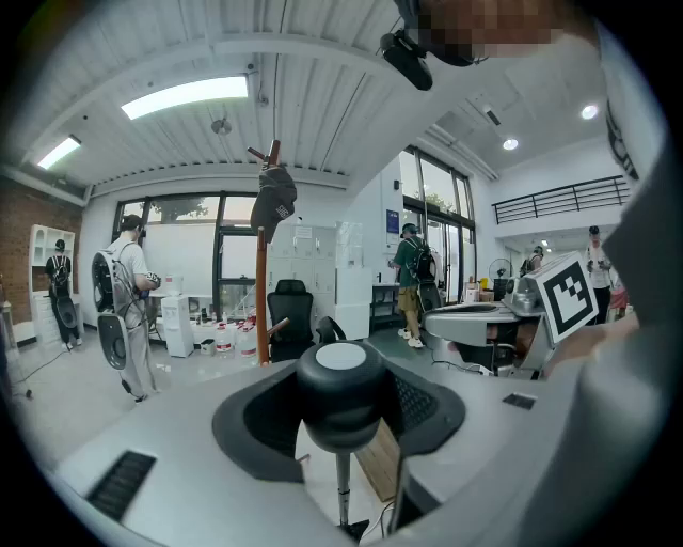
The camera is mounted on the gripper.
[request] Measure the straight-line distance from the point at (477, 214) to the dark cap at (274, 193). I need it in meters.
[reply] 6.81 m
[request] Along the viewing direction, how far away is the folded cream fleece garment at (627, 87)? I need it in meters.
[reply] no folded cream fleece garment in this image
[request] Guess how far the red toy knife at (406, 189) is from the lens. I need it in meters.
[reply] not visible
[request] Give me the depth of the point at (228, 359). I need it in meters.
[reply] 1.84 m
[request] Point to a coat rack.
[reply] (260, 282)
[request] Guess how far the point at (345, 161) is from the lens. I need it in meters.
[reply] 2.21 m
